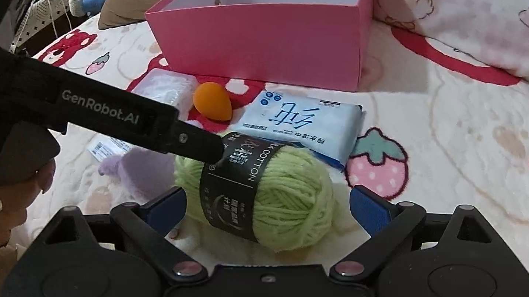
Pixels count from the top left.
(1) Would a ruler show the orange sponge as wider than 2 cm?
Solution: Yes
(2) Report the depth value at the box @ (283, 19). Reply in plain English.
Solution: Roughly 27.8 cm.
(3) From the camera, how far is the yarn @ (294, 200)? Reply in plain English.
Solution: Depth: 17.1 cm.
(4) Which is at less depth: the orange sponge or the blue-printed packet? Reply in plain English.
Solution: the blue-printed packet
